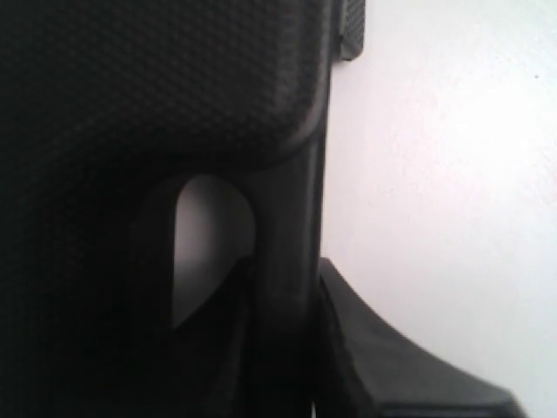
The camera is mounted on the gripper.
**Which would the camera see as farther away: the spot at pixel (419, 272) or the spot at pixel (211, 404)? Reply in plain English.**
It's the spot at pixel (419, 272).

**Give me the direct distance from the spot at pixel (530, 208) to the spot at pixel (65, 154). I need it in inches. No need to be exact. Reply in plain English.**
Around 5 inches, point to point.

**Let me know the depth of the spot at pixel (530, 208). I need it in inches. No need to be exact. Reply in plain English.**
The spot at pixel (530, 208) sits about 5 inches away.

**Which object, the spot at pixel (65, 154) or the spot at pixel (419, 326), has more distance to the camera? Reply in plain English.**
The spot at pixel (419, 326), it's more distant.

**Please tell me the depth of the spot at pixel (334, 340) as seen from the camera. I need it in inches. No need to be exact. Reply in plain English.**
About 3 inches from the camera.

**Quick sanity check: the spot at pixel (136, 17) more than 3.7 inches out from the camera? Return a boolean.**
False

**what's the real distance the spot at pixel (419, 272) to the spot at pixel (136, 17)
I need it in inches. No need to be exact. Reply in plain English.**
Straight line: 4 inches.

**Estimate, in the real 3D scene, the distance from the spot at pixel (419, 326) to the spot at pixel (211, 404). I need it in inches. No need to be exact. Reply in plain English.**
My estimate is 4 inches.

